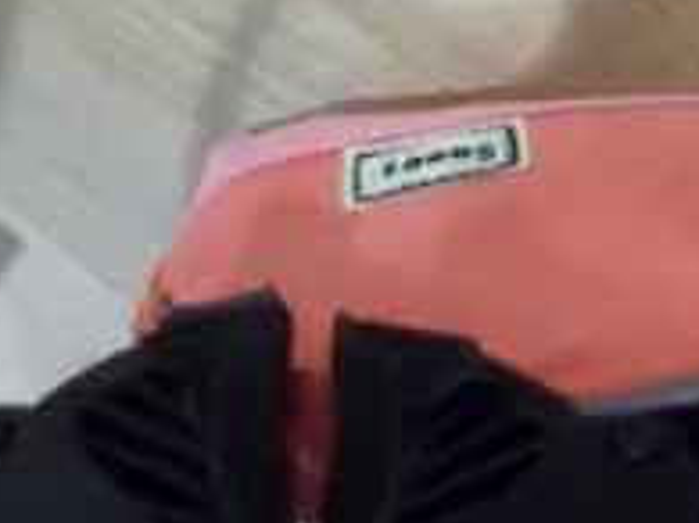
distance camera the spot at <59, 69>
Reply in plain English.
The spot at <59, 69> has a depth from the camera of 31.9 centimeters.

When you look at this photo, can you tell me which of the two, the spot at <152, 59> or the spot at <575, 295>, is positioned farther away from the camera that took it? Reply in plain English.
Of the spot at <152, 59> and the spot at <575, 295>, the more distant from the viewpoint is the spot at <152, 59>.

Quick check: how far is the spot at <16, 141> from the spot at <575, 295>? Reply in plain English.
The spot at <16, 141> and the spot at <575, 295> are 16.7 centimeters apart.

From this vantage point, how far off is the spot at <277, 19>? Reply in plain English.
The camera is separated from the spot at <277, 19> by 30.7 centimeters.

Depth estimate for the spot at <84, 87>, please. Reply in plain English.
From the look of it, the spot at <84, 87> is 31.9 centimeters from the camera.

